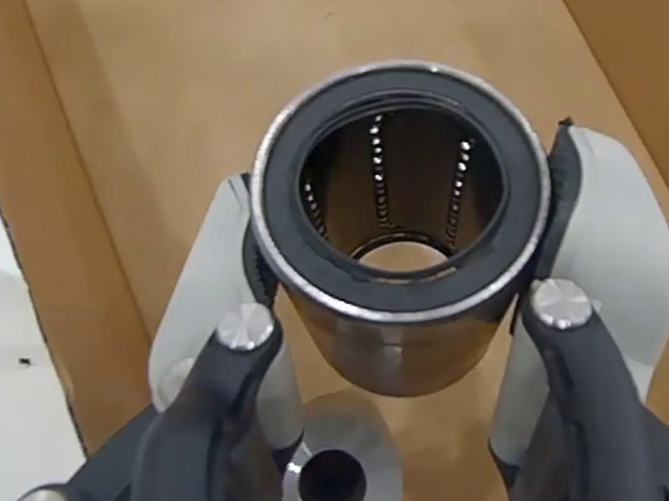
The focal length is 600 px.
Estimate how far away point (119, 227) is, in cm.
21.7
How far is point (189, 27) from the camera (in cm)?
23.5
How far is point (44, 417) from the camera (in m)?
0.145
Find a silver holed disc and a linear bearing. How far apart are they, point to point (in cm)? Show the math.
Silver holed disc: pixel (343, 487), depth: about 15.9 cm
Linear bearing: pixel (392, 339), depth: about 10.1 cm
Gap in the image plane: about 5.9 cm
Depth gap = 15.9 - 10.1 = 5.8 cm
Total distance = sqrt(gap in the image plane^2 + depth gap^2) = sqrt(5.9^2 + 5.8^2) = 8.3 cm
